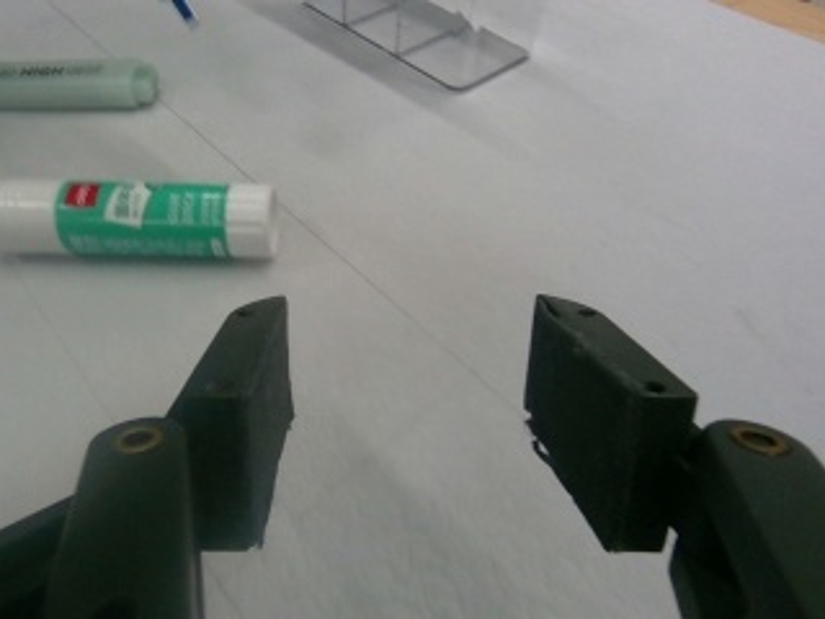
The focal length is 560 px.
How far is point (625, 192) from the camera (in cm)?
22.6
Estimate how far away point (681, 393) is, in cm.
7.0
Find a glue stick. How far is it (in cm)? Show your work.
Position in the image: (86, 217)
Opposite edges: (128, 181), (128, 254)
Span in the image = 254 - 181 = 73 px
True span ≈ 2.4 cm
Depth = focal length · true span / span in the image = 560 · 2.4 / 73 = 18.4 cm
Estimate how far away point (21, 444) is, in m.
0.16
